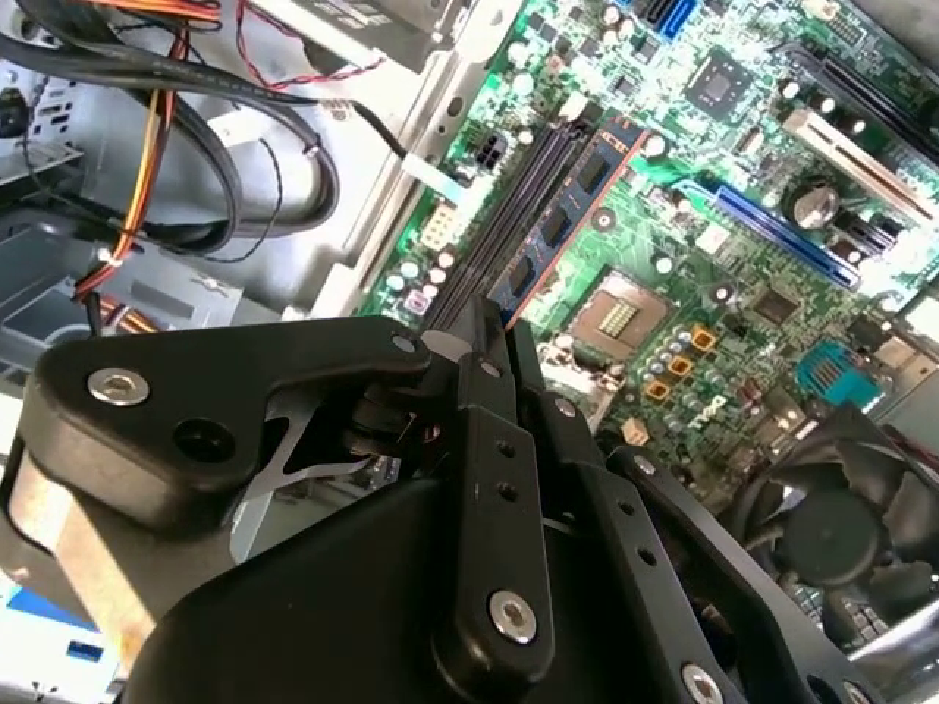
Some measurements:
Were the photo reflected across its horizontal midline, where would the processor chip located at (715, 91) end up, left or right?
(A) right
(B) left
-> A
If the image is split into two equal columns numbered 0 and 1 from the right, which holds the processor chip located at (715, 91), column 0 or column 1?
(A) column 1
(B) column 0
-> B
